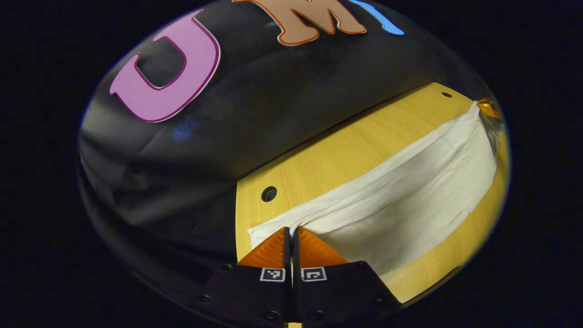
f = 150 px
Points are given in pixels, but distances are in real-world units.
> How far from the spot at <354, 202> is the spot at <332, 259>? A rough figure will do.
3 inches.
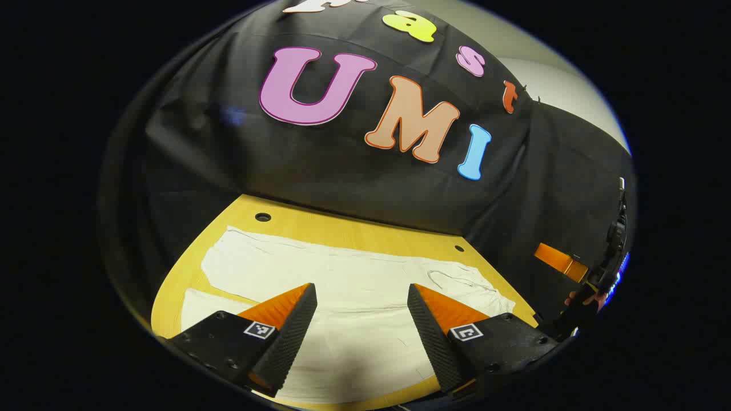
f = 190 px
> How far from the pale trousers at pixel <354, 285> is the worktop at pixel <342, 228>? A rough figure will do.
10 inches.
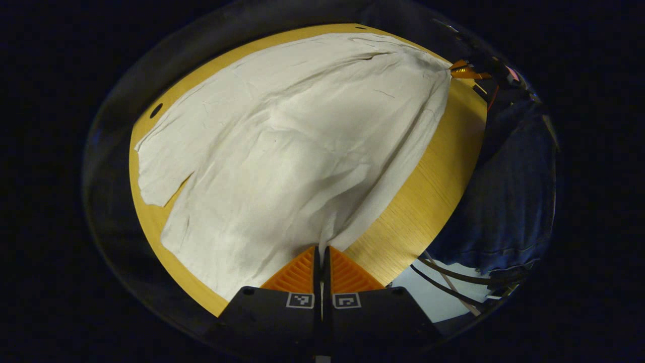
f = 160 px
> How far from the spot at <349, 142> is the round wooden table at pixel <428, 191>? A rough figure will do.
5 inches.
